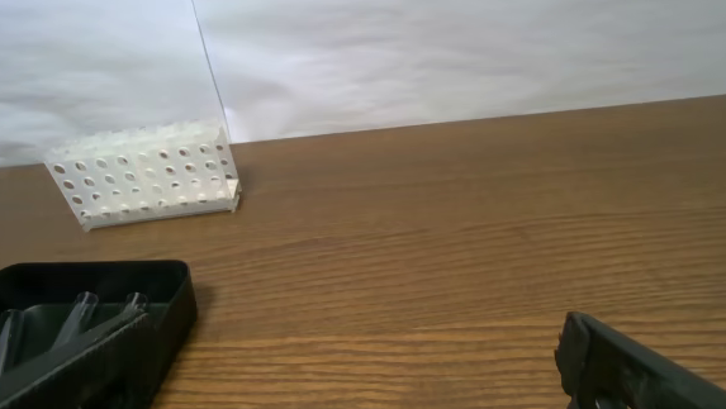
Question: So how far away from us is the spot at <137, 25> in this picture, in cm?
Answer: Around 54.8 cm.

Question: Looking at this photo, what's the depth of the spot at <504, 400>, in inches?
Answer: Approximately 10.0 in.

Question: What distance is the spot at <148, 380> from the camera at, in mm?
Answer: About 95 mm from the camera.

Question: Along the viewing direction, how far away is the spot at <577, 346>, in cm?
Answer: I'd estimate 9.0 cm.

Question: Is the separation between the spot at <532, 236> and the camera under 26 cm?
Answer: No

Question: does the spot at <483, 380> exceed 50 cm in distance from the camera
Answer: No

